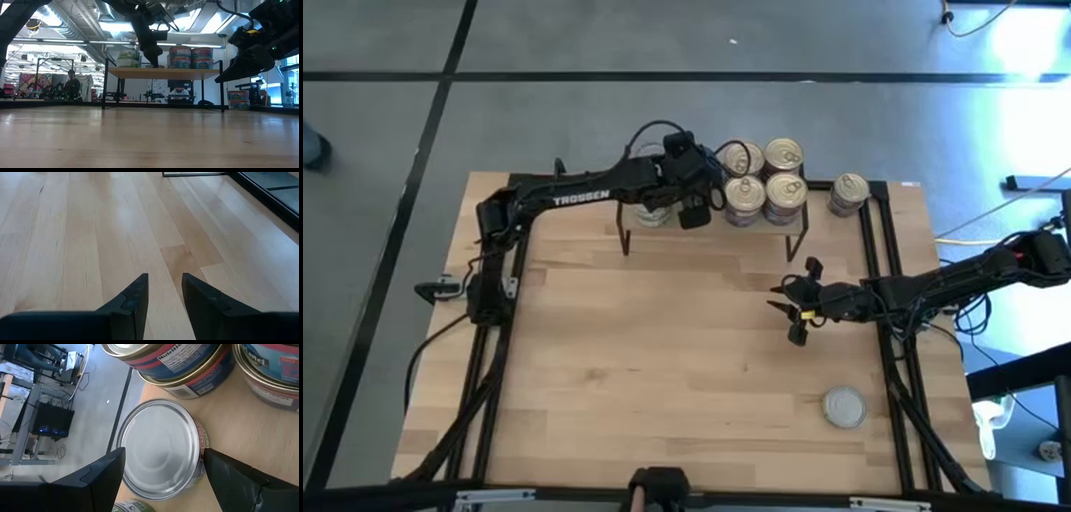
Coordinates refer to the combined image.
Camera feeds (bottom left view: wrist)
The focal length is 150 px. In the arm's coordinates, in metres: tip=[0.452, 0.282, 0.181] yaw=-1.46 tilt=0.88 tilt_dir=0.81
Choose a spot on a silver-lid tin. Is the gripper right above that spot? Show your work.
Silver-lid tin: at (161, 453)
Where the gripper would land: (165, 456)
Gap right in the image ≈ -0.003 m
Gap up in the image ≈ 0.002 m
Image right, in the arm's axes = (cos(yaw), sin(yaw)) = (cos(-1.46), sin(-1.46)) = (0.111, -0.994)
Image up, in the arm's axes = (-sin(yaw), cos(yaw)) = (0.994, 0.111)
Move = gap right × image right + gap up × image up = -0.003 × (0.111, -0.994) + 0.002 × (0.994, 0.111) = (0.002, 0.003) m
Target = tip + move = (0.452, 0.282) + (0.002, 0.003) = (0.454, 0.285) m
Length of the move = √(0.002² + 0.003²) = 0.004 m
Lined up (within 0.02 m)? 0.004 < 0.02, so yes
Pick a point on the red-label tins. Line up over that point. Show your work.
Red-label tins: at (182, 365)
Where the gripper would land: (165, 456)
Gap right in the image ≈ 0.025 m
Gap up in the image ≈ 0.056 m
Image right, in the arm's axes = (cos(yaw), sin(yaw)) = (cos(-1.46), sin(-1.46)) = (0.111, -0.994)
Image up, in the arm's axes = (-sin(yaw), cos(yaw)) = (0.994, 0.111)
Move = gap right × image right + gap up × image up = 0.025 × (0.111, -0.994) + 0.056 × (0.994, 0.111) = (0.058, -0.019) m
Target = tip + move = (0.452, 0.282) + (0.058, -0.019) = (0.510, 0.263) m
Length of the move = √(0.058² + (-0.019)²) = 0.061 m
Lined up to begin with (within 0.02 m)? 0.061 ≥ 0.02, so no
